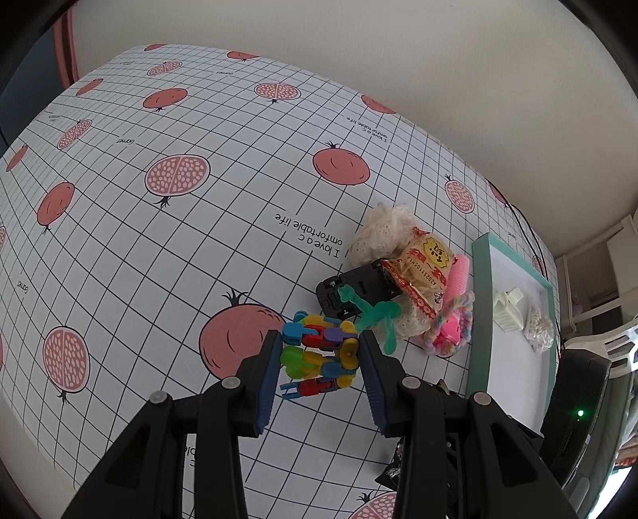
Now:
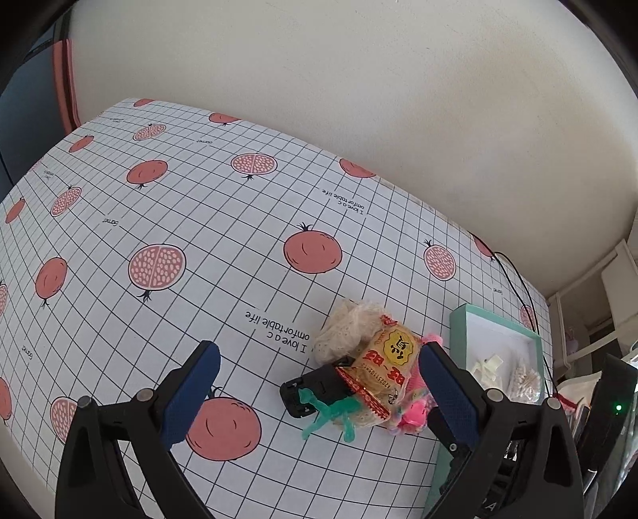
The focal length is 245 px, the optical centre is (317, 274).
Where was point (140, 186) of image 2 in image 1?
[158, 109]
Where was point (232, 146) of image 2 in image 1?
[254, 77]
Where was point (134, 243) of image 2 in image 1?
[152, 156]
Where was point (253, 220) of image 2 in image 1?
[281, 135]
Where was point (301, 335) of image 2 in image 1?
[333, 240]
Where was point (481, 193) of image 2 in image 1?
[496, 143]
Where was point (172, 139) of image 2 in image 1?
[190, 72]
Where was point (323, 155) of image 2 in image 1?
[346, 90]
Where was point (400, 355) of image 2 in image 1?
[439, 259]
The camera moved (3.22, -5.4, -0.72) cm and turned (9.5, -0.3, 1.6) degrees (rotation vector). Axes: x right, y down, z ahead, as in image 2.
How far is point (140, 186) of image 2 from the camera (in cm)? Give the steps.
Match in image 1: (158, 109)
Lens distortion: too large to triangulate
Depth ≈ 27.1 cm
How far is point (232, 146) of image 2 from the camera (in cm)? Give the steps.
Match in image 1: (254, 77)
Lens distortion: too large to triangulate
Depth ≈ 35.5 cm
